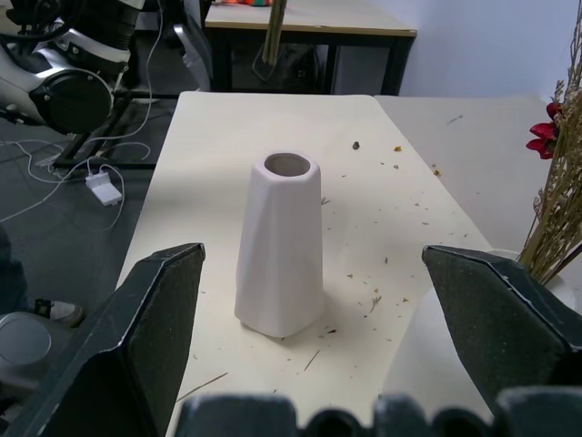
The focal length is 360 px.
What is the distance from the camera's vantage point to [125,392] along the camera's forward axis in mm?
59

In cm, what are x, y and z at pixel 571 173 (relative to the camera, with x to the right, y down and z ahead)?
(11.5, -1.8, 14.3)

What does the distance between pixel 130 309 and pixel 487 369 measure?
0.07m

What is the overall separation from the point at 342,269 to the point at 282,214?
0.522ft

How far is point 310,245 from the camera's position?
25.5cm

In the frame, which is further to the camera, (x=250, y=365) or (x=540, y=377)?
(x=250, y=365)

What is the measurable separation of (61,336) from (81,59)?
312mm

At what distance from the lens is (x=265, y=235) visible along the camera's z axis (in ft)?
0.77

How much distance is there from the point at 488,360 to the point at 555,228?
0.11 m

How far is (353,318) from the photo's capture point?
319 millimetres

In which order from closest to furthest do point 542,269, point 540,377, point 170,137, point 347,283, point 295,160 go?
1. point 540,377
2. point 542,269
3. point 295,160
4. point 347,283
5. point 170,137

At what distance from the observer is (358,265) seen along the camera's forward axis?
37.2 centimetres

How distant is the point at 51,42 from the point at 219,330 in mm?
304

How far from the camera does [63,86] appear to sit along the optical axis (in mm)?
322

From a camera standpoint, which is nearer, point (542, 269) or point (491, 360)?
point (491, 360)

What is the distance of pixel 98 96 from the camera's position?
34.1cm

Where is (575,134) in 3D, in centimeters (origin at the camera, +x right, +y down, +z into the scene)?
(11.6, -3.4, 14.2)

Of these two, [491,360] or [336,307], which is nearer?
[491,360]

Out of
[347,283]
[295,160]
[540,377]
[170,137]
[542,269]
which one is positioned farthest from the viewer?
[170,137]

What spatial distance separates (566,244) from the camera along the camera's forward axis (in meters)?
0.15

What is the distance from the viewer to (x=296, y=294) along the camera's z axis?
0.26 meters

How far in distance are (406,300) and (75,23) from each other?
0.40 metres

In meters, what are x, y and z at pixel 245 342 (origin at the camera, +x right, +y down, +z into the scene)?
(-0.034, 0.102, 0.293)
